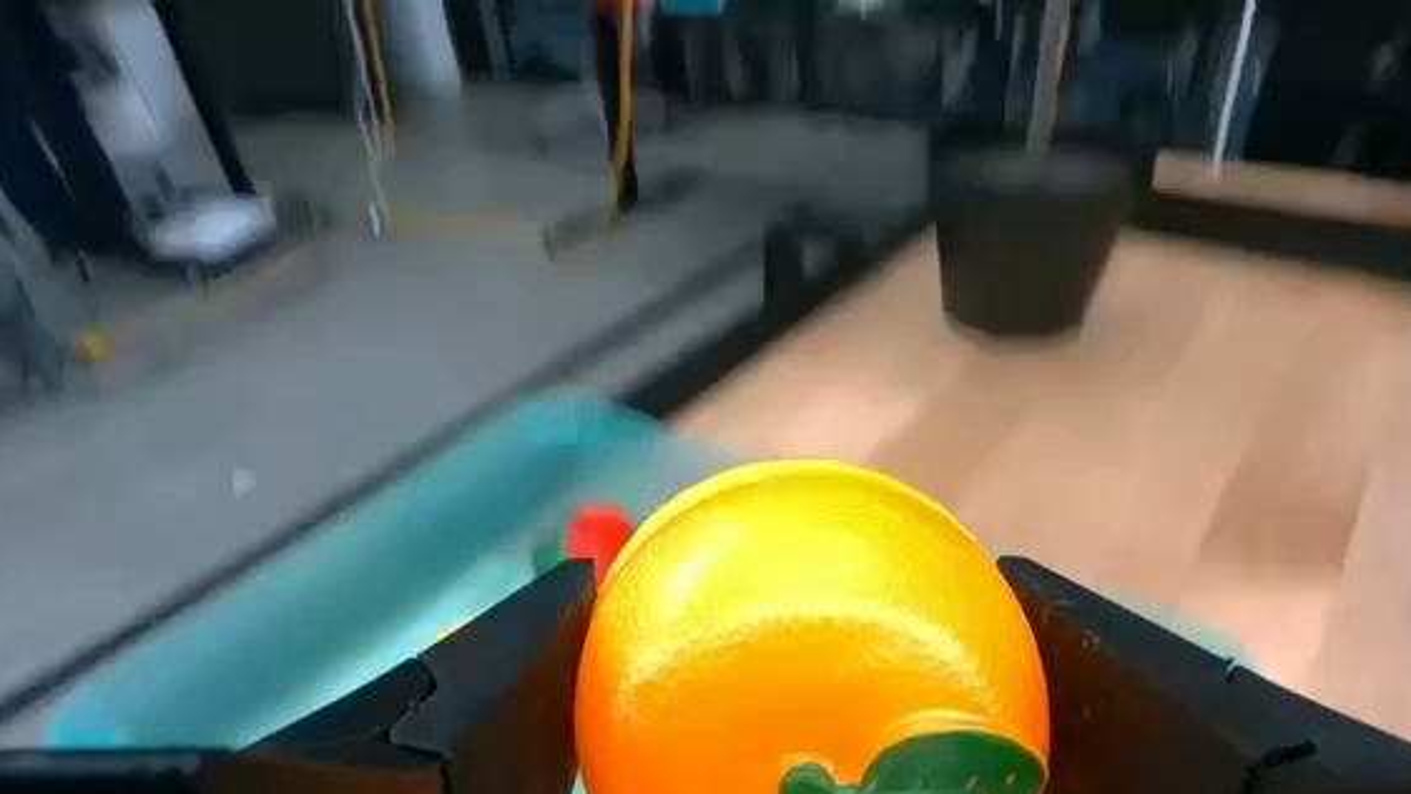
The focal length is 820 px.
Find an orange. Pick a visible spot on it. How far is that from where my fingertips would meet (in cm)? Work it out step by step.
Where the fingertips would meet: at (800, 603), depth ≈ 11.0 cm
Orange: at (809, 712), depth ≈ 6.7 cm
Ahead = object depth - fingertip depth = 6.7 - 11.0 = -4.3 cm
Right of the fingertips ≈ -0.3 cm
Down from the fingertips ≈ 0.2 cm
Total distance = √(ahead² + right² + down²) = √((-4.3)² + (-0.3)² + 0.2²) = 4.3 cm
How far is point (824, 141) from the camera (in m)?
3.632
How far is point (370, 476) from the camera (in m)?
1.857
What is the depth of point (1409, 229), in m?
0.517
